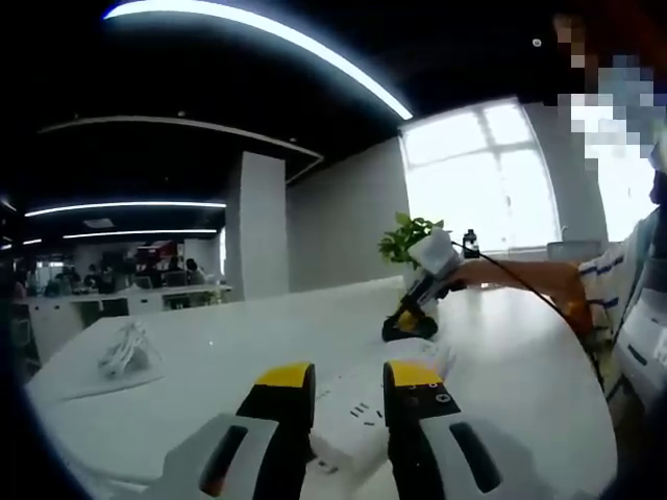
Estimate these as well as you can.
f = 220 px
Along the viewing direction, how far away is the spot at pixel (156, 250), in feet? Use a full sentence.
Answer:
The spot at pixel (156, 250) sits 11.5 ft from the camera.
In this picture, how far from the camera is the spot at pixel (338, 220), in feet? Use a full sentence.
Answer:
From where the picture was taken, the spot at pixel (338, 220) is about 10.4 ft away.
depth of the spot at pixel (337, 161)
Report lengths in feet. Use a full sentence.
Answer:
The estimated depth of the spot at pixel (337, 161) from the camera is 10.4 ft.
Tell me the distance from the camera to the spot at pixel (448, 200). Report lengths in feet. Use a full sentence.
Answer:
The range from the camera to the spot at pixel (448, 200) is 6.9 ft.
What's the camera's distance to the spot at pixel (501, 383), in feet? Use a full sentence.
Answer:
The depth of the spot at pixel (501, 383) is 0.6 ft.
